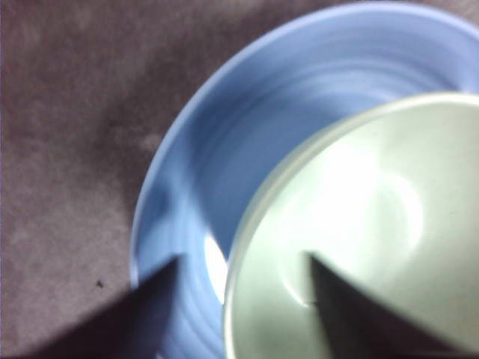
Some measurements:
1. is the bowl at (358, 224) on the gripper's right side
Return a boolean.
True
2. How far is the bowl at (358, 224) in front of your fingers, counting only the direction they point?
4.0 centimetres from the fingertips.
